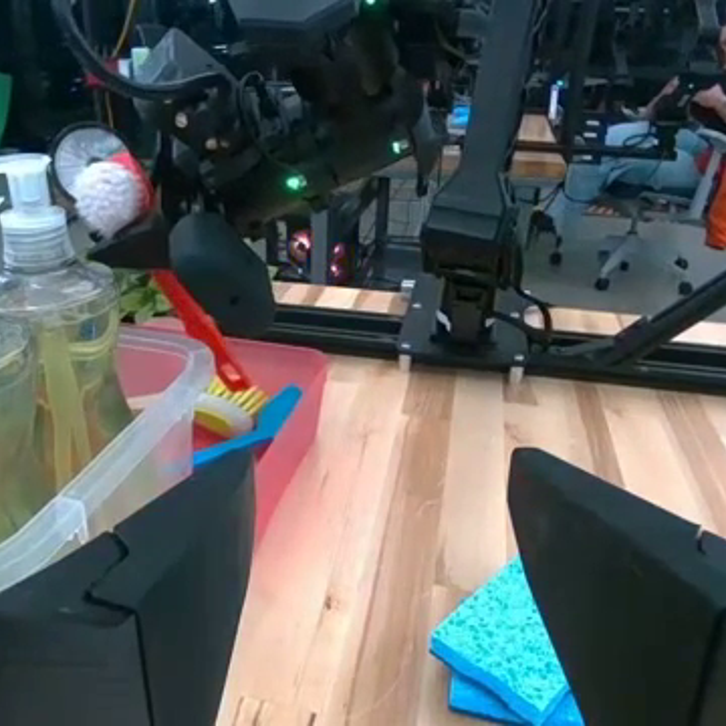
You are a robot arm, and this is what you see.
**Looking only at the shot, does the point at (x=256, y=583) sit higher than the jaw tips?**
No.

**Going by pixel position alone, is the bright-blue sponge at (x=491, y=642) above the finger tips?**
No.

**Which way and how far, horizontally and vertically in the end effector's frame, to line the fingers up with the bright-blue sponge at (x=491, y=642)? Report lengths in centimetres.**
right: 7.0 and down: 17.9

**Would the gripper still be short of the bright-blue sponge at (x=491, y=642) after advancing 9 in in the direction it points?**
No.

